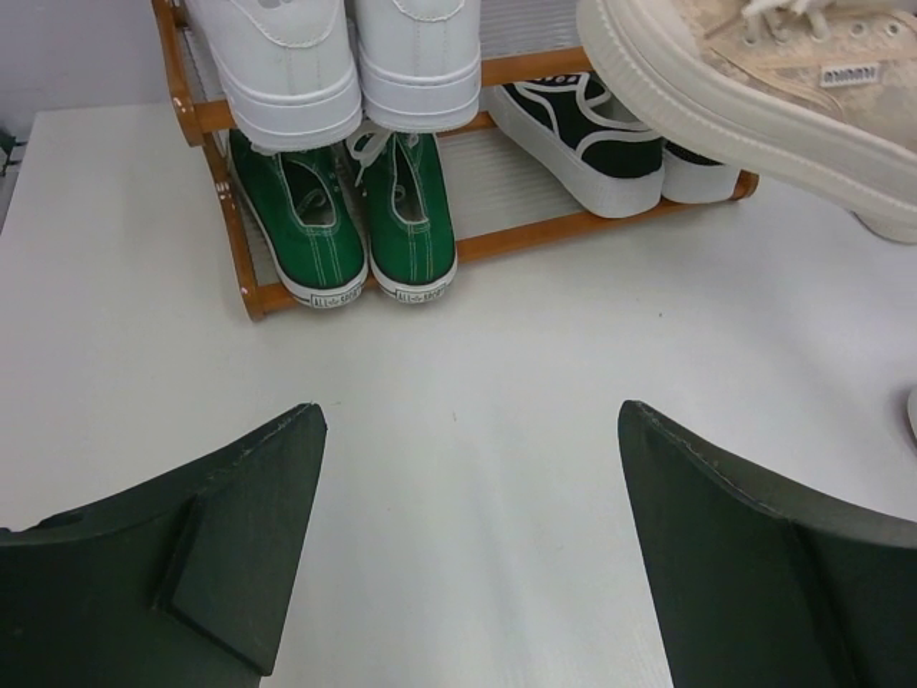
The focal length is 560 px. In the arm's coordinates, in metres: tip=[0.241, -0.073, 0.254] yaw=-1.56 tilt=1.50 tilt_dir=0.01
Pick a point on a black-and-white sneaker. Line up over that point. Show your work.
Black-and-white sneaker: at (695, 178)
Where the gripper would land: (446, 605)
Gap right in the picture ≈ 0.208 m
Gap up in the picture ≈ 0.339 m
Picture right, in the arm's axes = (cos(yaw), sin(yaw)) = (cos(-1.56), sin(-1.56)) = (0.011, -1.000)
Picture up, in the arm's axes = (-sin(yaw), cos(yaw)) = (1.000, 0.011)
Move = gap right × picture right + gap up × picture up = 0.208 × (0.011, -1.000) + 0.339 × (1.000, 0.011) = (0.341, -0.204) m
Target = tip + move = (0.241, -0.073) + (0.341, -0.204) = (0.582, -0.277) m
Distance to move = √(0.341² + (-0.204)²) = 0.397 m
Lined up before moving (within 0.02 m)? 0.397 ≥ 0.02, so no
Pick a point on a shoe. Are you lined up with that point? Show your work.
Shoe: at (291, 189)
Where the gripper would land: (446, 605)
Gap right in the picture ≈ -0.126 m
Gap up in the picture ≈ 0.264 m
Picture right, in the arm's axes = (cos(yaw), sin(yaw)) = (cos(-1.56), sin(-1.56)) = (0.011, -1.000)
Picture up, in the arm's axes = (-sin(yaw), cos(yaw)) = (1.000, 0.011)
Move = gap right × picture right + gap up × picture up = -0.126 × (0.011, -1.000) + 0.264 × (1.000, 0.011) = (0.263, 0.129) m
Target = tip + move = (0.241, -0.073) + (0.263, 0.129) = (0.504, 0.056) m
Distance to move = √(0.263² + 0.129²) = 0.293 m
Lined up (within 0.02 m)? 0.293 ≥ 0.02, so no
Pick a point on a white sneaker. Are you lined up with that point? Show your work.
White sneaker: at (419, 43)
Where the gripper would land: (446, 605)
Gap right in the picture ≈ -0.027 m
Gap up in the picture ≈ 0.234 m
Picture right, in the arm's axes = (cos(yaw), sin(yaw)) = (cos(-1.56), sin(-1.56)) = (0.011, -1.000)
Picture up, in the arm's axes = (-sin(yaw), cos(yaw)) = (1.000, 0.011)
Move = gap right × picture right + gap up × picture up = -0.027 × (0.011, -1.000) + 0.234 × (1.000, 0.011) = (0.234, 0.030) m
Target = tip + move = (0.241, -0.073) + (0.234, 0.030) = (0.475, -0.043) m
Distance to move = √(0.234² + 0.030²) = 0.236 m
Lined up (within 0.02 m)? 0.236 ≥ 0.02, so no
